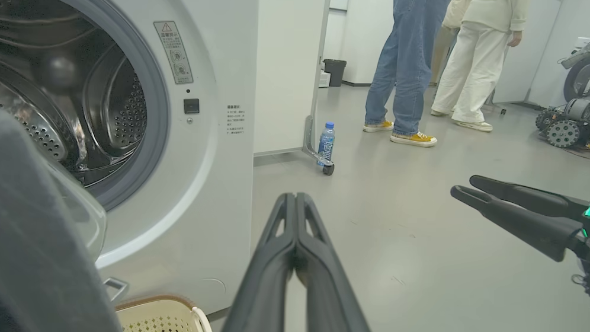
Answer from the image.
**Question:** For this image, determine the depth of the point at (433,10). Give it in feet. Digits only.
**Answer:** 4.8

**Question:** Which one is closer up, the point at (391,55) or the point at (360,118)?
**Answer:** point at (391,55)

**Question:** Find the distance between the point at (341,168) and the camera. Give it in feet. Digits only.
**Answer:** 4.5

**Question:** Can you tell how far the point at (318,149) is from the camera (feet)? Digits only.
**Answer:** 4.5

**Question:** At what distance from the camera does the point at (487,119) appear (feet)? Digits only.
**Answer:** 8.3

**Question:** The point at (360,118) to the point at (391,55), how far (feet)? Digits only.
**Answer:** 1.9

